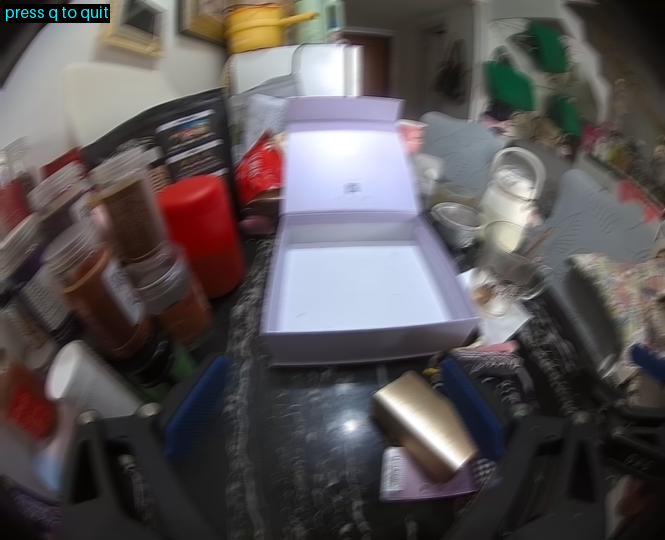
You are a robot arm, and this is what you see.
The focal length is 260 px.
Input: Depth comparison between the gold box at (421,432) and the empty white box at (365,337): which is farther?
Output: The empty white box.
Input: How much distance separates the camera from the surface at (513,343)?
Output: About 25.2 cm.
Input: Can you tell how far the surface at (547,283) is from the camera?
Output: About 25.3 cm.
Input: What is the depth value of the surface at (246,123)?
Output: About 51.1 cm.
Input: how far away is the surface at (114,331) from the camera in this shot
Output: About 15.1 cm.
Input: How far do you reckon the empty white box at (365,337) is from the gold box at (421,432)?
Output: About 10.2 cm.
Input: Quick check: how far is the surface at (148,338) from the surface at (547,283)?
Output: About 46.8 cm.
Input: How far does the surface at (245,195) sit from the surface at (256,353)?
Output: About 27.9 cm.
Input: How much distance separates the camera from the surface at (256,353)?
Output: About 27.2 cm.
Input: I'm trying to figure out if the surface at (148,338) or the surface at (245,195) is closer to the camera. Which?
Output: The surface at (148,338).
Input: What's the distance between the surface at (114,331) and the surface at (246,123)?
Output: About 55.8 cm.
